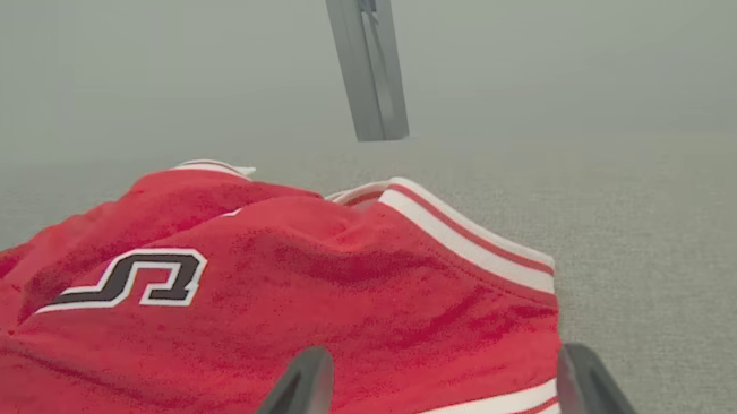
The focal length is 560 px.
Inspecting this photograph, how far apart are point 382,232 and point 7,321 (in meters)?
0.18

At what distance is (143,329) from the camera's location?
0.676 ft

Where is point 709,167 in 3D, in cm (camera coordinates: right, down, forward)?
(21.8, -2.7, 34.6)

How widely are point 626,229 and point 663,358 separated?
0.10 meters

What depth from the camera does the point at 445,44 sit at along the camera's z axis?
0.70m

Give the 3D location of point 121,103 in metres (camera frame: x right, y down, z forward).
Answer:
(-0.341, -0.137, 0.854)

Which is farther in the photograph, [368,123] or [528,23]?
[368,123]

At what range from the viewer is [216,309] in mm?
207

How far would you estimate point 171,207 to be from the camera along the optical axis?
23.0 cm

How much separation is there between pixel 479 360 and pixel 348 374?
5.3 centimetres

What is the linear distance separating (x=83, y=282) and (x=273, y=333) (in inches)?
2.87

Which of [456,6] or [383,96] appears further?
[383,96]

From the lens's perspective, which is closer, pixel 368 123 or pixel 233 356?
pixel 233 356

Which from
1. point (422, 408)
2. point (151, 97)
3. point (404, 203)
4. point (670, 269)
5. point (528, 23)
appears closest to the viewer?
point (422, 408)

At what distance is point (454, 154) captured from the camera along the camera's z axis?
419 millimetres

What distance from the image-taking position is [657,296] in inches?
9.52

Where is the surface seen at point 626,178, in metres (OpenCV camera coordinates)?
(0.162, -0.019, 0.347)

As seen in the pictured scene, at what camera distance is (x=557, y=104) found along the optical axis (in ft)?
2.28

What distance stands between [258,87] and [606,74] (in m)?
0.44

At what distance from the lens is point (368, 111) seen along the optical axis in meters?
0.77

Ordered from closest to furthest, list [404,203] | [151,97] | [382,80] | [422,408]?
[422,408]
[404,203]
[382,80]
[151,97]

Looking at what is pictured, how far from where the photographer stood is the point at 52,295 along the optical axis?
22.1 centimetres

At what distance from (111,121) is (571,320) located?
0.80m
